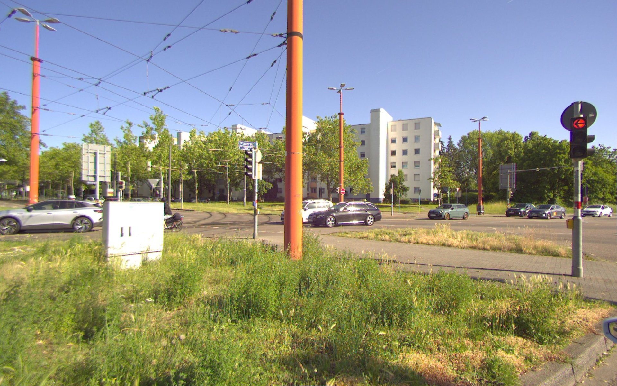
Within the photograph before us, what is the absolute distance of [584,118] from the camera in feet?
21.5

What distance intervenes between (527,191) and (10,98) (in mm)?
93672

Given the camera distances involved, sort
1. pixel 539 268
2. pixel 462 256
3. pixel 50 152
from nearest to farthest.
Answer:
pixel 539 268 < pixel 462 256 < pixel 50 152

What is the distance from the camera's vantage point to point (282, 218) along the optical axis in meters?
7.62

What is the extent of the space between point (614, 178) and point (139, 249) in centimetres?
8228

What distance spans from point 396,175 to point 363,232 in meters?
49.5

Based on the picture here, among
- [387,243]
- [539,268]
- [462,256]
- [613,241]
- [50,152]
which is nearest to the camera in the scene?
[539,268]

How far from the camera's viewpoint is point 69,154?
60.8m

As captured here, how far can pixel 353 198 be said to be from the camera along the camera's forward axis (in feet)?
241

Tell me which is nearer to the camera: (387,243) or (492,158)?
(387,243)

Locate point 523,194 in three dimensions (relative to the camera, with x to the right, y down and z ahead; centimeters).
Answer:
(3870, -10, 5742)

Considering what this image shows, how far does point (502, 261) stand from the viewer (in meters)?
7.75

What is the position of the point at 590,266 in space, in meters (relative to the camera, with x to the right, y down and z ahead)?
(6.57, 1.60, 7.44)

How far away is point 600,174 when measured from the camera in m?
61.0

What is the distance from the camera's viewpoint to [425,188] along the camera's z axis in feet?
228

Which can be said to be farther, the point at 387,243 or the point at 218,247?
the point at 387,243

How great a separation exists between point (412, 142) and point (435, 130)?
6.36 meters

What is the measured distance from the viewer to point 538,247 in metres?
9.58

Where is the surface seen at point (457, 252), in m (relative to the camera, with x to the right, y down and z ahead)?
(4.18, 1.56, 9.03)

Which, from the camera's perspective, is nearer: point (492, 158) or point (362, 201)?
point (362, 201)

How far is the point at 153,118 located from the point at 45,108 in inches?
990

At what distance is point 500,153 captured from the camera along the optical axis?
75738mm

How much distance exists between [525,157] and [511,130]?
2069 centimetres
